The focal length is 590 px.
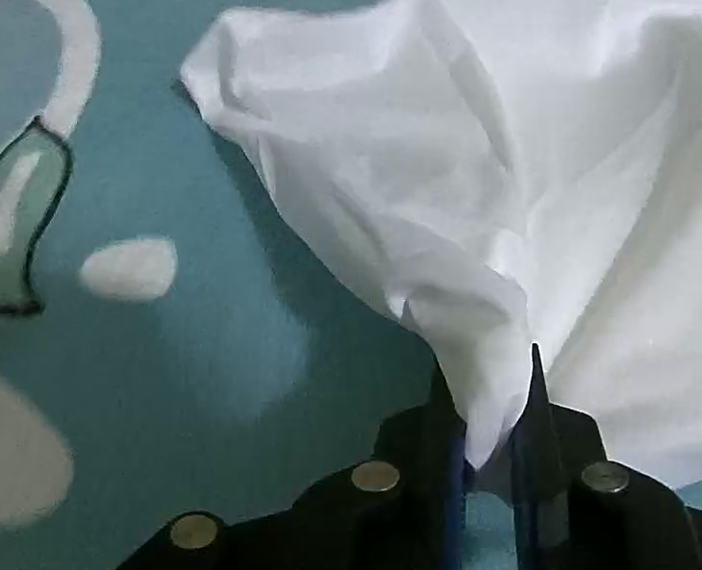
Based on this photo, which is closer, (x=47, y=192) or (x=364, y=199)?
(x=364, y=199)

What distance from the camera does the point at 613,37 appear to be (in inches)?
7.90

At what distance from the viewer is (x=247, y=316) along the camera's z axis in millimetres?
168

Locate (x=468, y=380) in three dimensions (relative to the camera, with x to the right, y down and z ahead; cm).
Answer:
(2.0, 1.7, 10.1)

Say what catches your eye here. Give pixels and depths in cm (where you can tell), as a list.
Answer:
- large white garment [686,174]
- blue patterned rug [263,309]: 16.8 cm

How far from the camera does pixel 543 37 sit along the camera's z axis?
200mm

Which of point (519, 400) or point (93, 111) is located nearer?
point (519, 400)

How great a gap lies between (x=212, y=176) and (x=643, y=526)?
16.9 centimetres

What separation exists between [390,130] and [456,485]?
124 millimetres

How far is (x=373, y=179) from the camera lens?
0.527 feet

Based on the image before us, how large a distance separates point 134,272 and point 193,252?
0.020 m

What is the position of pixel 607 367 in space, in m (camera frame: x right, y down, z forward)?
(0.062, 0.022, 0.137)

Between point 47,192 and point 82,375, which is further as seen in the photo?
point 47,192

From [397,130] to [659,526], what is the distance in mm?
141

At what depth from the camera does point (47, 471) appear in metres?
0.144

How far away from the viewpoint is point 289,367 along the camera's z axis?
0.158 metres

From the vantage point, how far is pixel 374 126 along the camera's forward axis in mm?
180

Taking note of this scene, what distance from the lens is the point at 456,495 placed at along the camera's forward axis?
0.078 metres
